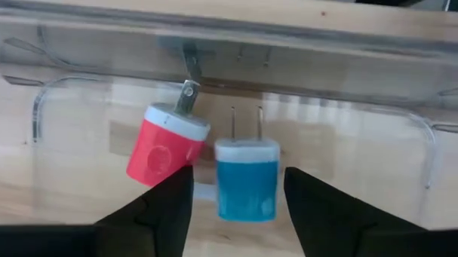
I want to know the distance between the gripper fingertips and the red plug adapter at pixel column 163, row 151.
About 1.4 in.
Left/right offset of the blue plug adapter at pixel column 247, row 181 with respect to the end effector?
Right 0.1 in.
